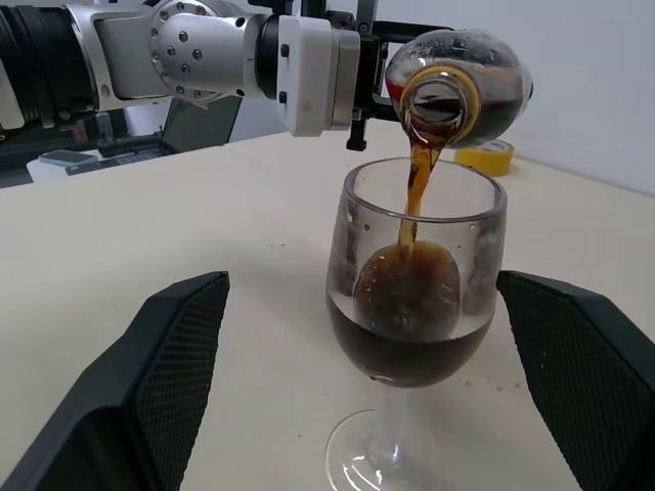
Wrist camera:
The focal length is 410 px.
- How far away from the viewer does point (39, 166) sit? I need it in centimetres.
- Close to 95.9 cm.
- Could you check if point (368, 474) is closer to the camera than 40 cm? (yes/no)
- Yes.
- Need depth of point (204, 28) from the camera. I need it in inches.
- About 8.4 in from the camera.
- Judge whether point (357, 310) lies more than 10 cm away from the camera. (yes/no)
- Yes.
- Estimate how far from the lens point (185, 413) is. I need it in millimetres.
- That's 72 mm.
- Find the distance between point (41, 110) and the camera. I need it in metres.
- Approximately 0.230 m.
